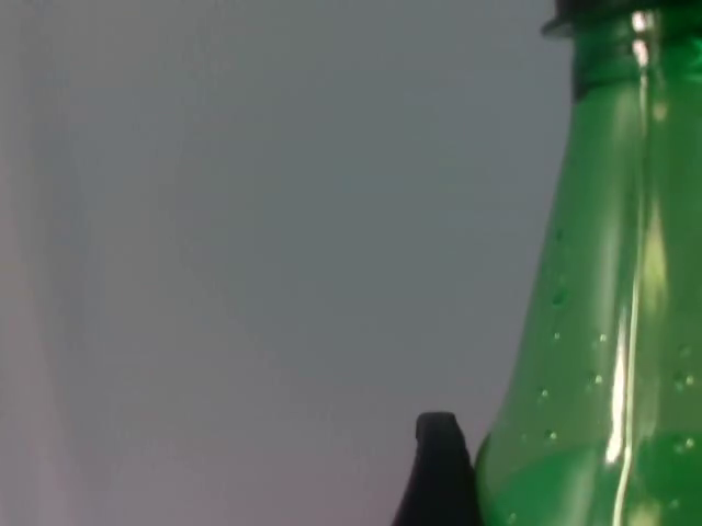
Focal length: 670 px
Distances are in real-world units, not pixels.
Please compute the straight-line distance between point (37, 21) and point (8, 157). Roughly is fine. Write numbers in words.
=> Six centimetres
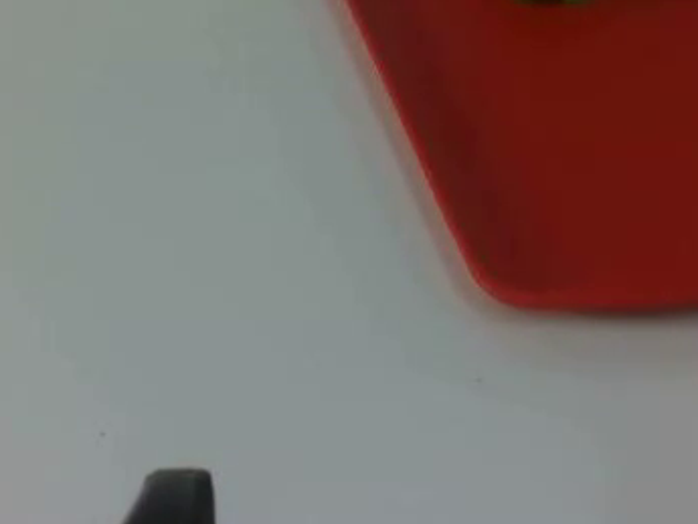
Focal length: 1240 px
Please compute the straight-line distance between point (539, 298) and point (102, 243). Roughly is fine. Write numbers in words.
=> Seventeen centimetres
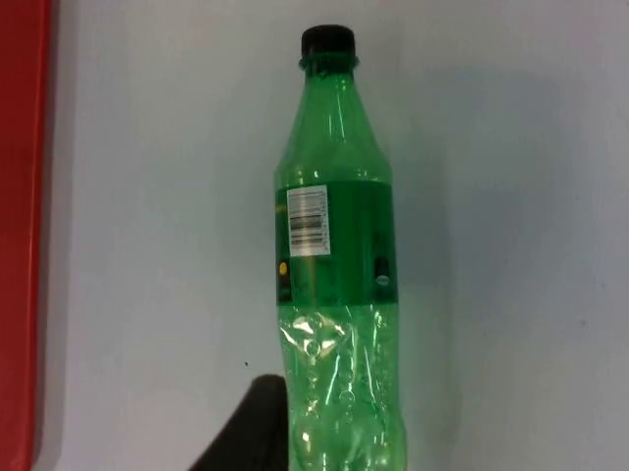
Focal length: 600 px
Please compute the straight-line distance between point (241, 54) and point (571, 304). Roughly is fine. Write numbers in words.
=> Twenty-four centimetres
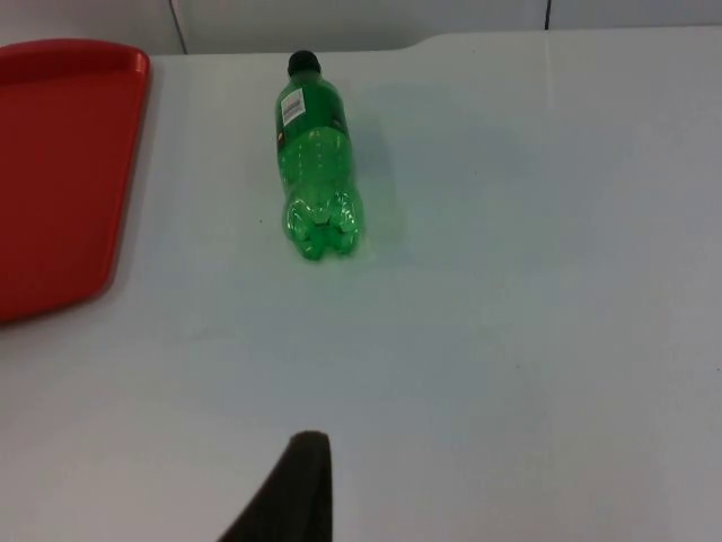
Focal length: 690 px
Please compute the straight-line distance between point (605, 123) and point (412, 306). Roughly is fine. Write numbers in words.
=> Twenty-seven centimetres
